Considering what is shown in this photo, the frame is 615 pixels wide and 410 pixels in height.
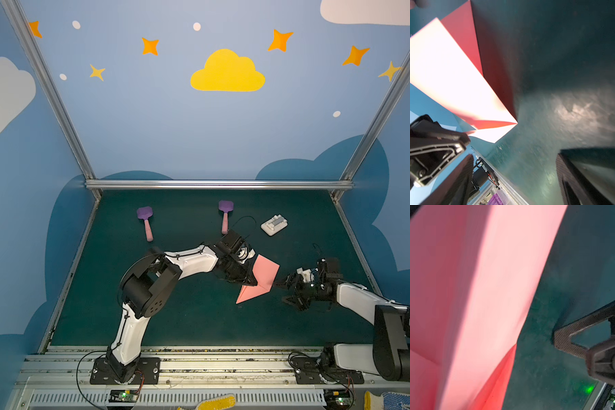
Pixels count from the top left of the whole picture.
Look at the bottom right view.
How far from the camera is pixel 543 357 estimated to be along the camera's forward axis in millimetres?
187

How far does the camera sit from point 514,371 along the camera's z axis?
16.0 cm

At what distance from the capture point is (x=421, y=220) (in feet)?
0.292

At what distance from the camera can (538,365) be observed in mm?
184

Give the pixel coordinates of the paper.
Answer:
(459, 262)

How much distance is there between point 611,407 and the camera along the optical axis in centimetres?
33.5

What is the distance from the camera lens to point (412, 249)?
0.290ft
